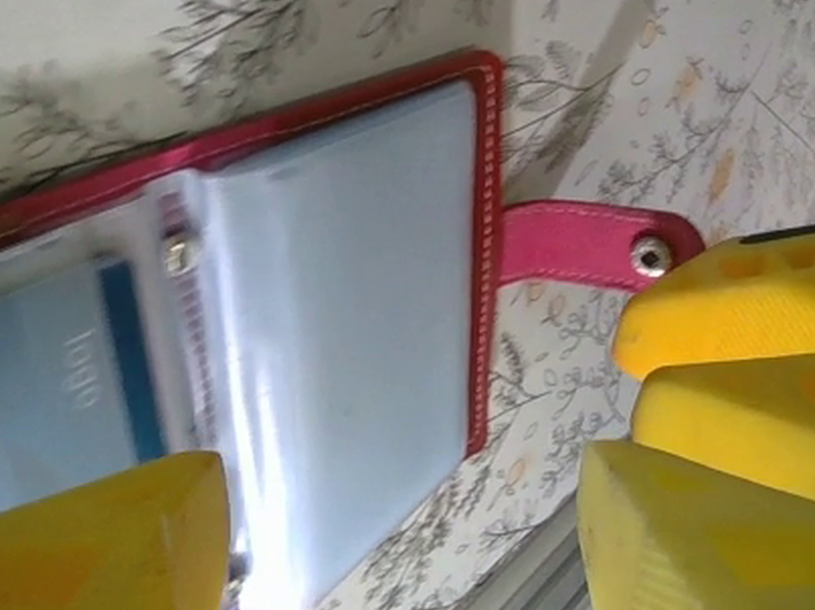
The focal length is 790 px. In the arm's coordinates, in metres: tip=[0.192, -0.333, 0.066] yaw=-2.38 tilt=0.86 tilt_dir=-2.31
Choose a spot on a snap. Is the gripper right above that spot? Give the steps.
Snap: pixel (652, 257)
Going straight down, the gripper lands at: (192, 356)
Gap right in the image ≈ 0.108 m
Gap up in the image ≈ -0.019 m (as if seen from straight overhead; perspective puts the point's pixel above the landing spot)
Image right, in the arm's axes = (cos(yaw), sin(yaw)) = (cos(-2.38), sin(-2.38)) = (-0.724, -0.690)
Image up, in the arm's axes = (-sin(yaw), cos(yaw)) = (0.690, -0.724)
Move = gap right * image right + gap up * image up = 0.108 * (-0.724, -0.690) + (-0.019) * (0.690, -0.724) = (-0.091, -0.061) m
Target = tip + move = (0.192, -0.333) + (-0.091, -0.061) = (0.101, -0.394) m
Length of the move = sqrt((-0.091)^2 + (-0.061)^2) = 0.110 m
Lined up (within 0.02 m)? 0.110 >= 0.02, so no
